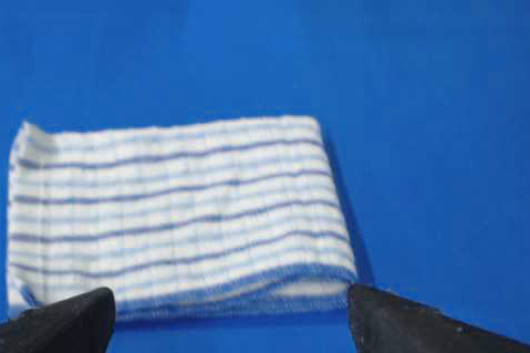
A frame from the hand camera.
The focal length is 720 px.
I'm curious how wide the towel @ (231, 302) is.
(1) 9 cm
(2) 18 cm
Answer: (2) 18 cm
